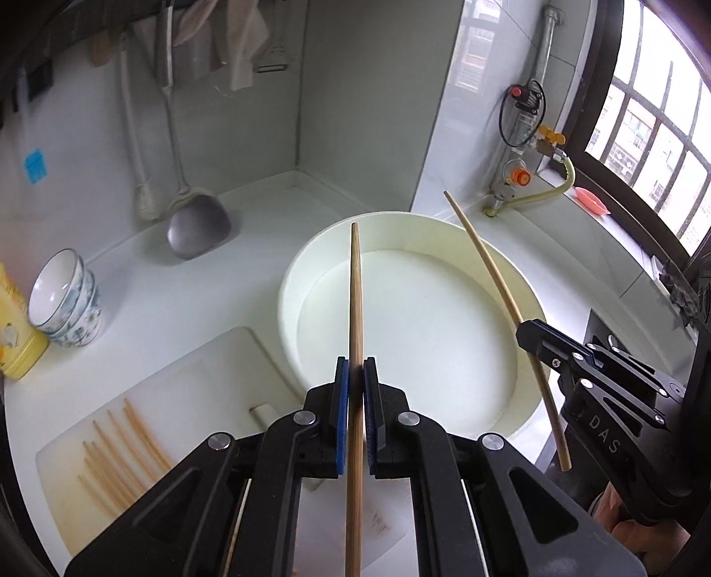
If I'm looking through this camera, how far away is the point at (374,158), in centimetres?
35.2 cm
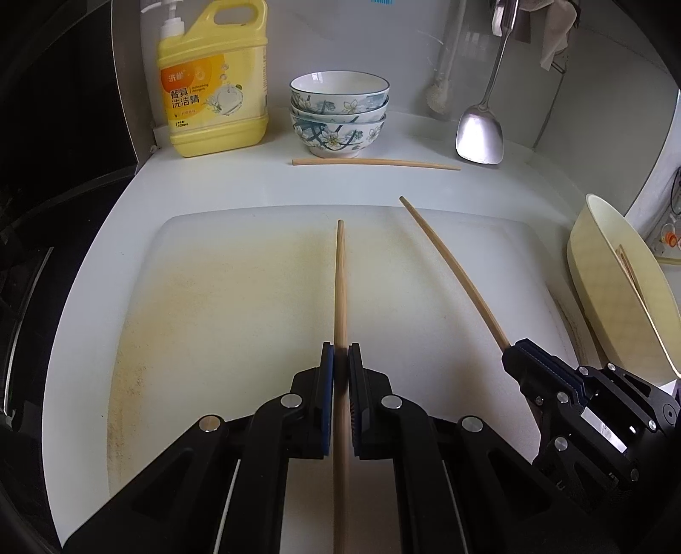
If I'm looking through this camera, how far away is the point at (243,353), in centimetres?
13.9 cm
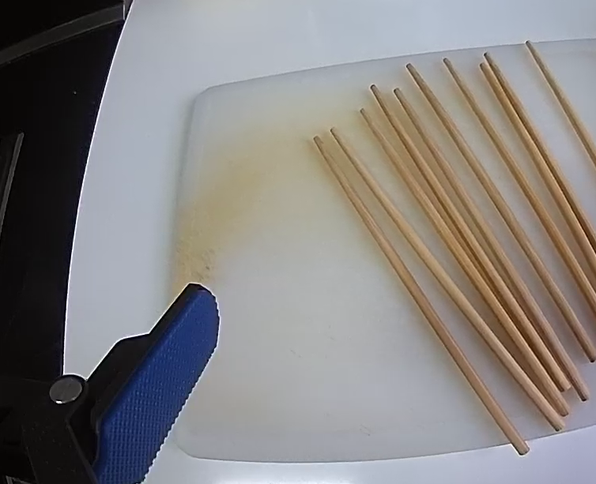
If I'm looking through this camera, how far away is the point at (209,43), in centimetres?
42.3 cm
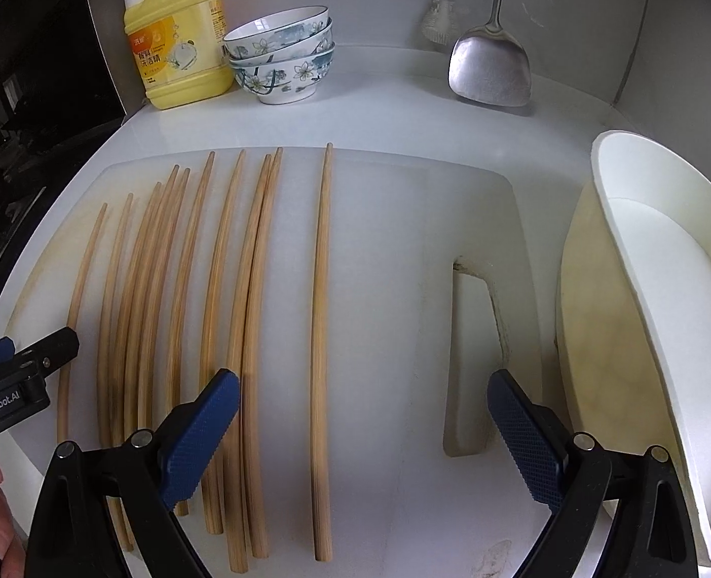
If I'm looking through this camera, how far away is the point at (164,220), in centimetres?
18.1 cm
